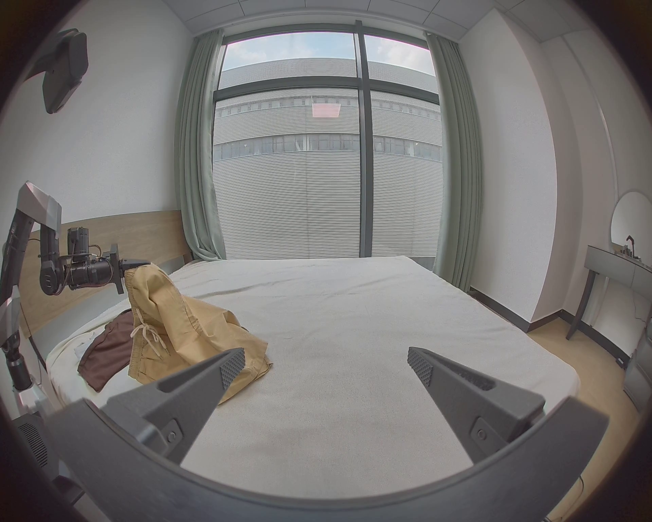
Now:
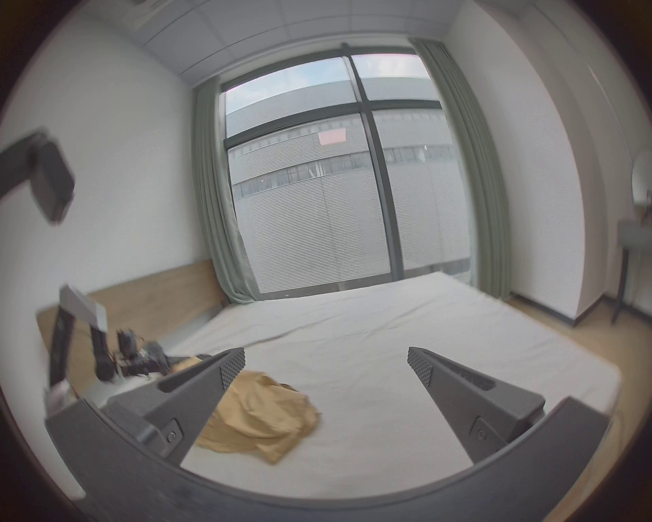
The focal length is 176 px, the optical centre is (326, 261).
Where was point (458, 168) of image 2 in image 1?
[441, 167]
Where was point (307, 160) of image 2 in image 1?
[296, 131]
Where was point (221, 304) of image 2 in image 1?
[183, 258]
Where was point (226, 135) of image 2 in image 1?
[218, 87]
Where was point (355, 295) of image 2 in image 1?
[319, 266]
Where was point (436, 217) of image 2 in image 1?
[410, 207]
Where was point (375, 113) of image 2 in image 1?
[373, 94]
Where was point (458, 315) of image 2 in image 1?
[415, 294]
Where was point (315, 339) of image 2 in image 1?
[274, 297]
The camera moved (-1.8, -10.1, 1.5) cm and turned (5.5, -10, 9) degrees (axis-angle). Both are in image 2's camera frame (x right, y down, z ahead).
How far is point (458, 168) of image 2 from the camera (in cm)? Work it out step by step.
Same point in image 1: (441, 167)
Lens distortion: too large to triangulate
Estimated depth ≈ 118.4 cm
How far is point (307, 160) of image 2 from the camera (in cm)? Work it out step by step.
Same point in image 1: (296, 131)
Lens distortion: too large to triangulate
Estimated depth ≈ 144.7 cm
